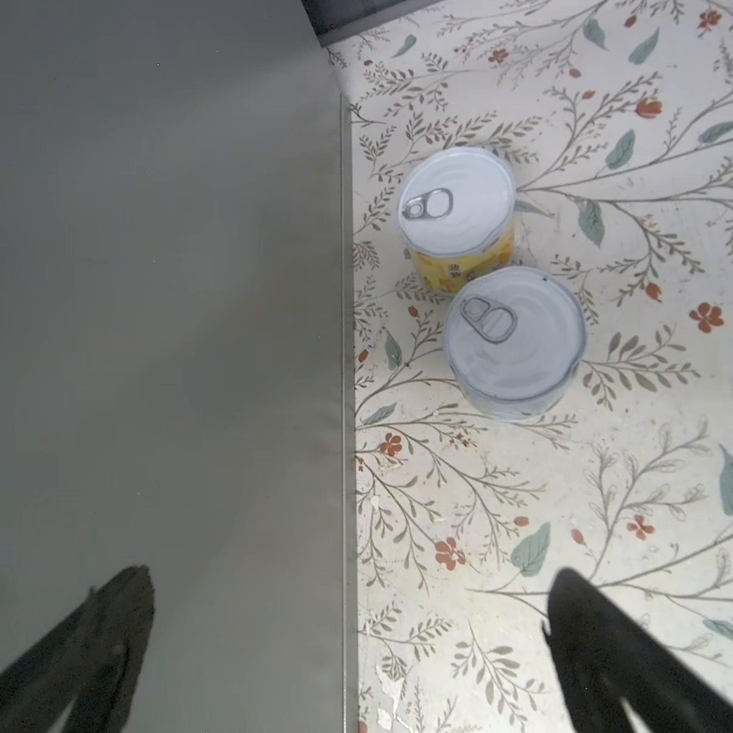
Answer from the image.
What lateral offset separates the yellow can from the gripper's fingertips?
Options: 0.073 m to the left | 0.073 m to the right

0.073 m to the right

To aim the TCP right at the yellow can, is that up or down in the image?
Options: down | up

up

How far forward, along the gripper's axis, is the yellow can from the tips of the jaws?
Options: 0.146 m | 0.479 m | 0.322 m | 0.217 m

0.217 m

